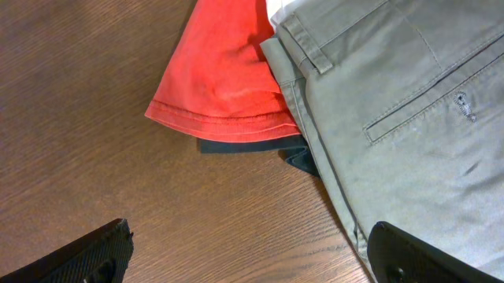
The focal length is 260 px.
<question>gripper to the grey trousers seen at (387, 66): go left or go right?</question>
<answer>right</answer>
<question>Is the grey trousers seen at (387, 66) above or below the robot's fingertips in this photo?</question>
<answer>above</answer>
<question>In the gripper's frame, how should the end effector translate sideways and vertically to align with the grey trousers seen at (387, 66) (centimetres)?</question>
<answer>right by 10.0cm, then up by 4.4cm</answer>
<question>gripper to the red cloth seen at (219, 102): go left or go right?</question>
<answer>left</answer>
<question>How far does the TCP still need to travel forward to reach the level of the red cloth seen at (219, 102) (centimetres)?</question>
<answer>14.0cm</answer>
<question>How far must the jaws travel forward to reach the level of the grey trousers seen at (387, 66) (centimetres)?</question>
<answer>12.0cm</answer>
